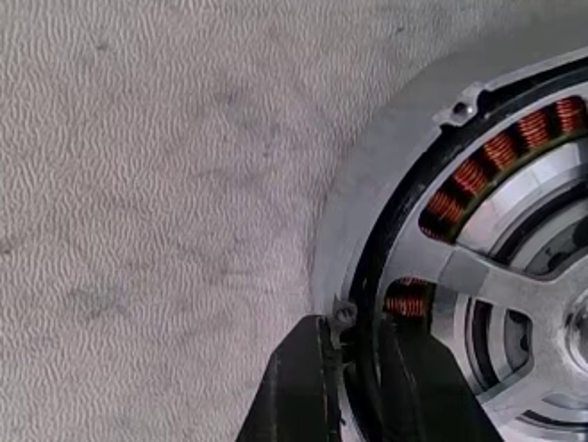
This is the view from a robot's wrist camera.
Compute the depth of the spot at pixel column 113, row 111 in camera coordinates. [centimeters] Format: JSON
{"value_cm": 11.5}
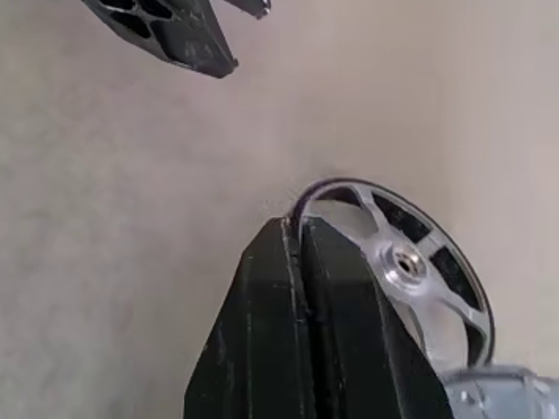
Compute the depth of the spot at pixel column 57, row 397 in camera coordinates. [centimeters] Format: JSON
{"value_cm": 16.2}
